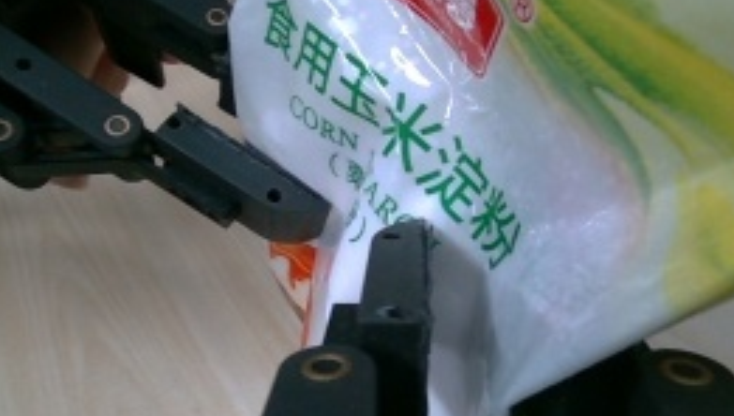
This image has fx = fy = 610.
Input: Could you figure out which of pixel (x=136, y=330) and pixel (x=732, y=386) is farther away?
Output: pixel (x=136, y=330)
Input: How much greater is the camera distance to pixel (x=60, y=403) than to pixel (x=212, y=175)?
Output: 9.9 cm
Input: What is the true 3D distance from pixel (x=136, y=330) to pixel (x=99, y=237)?
Output: 6.3 cm
Input: Which has more distance from the camera: pixel (x=99, y=237) or pixel (x=226, y=364)?
Output: pixel (x=99, y=237)
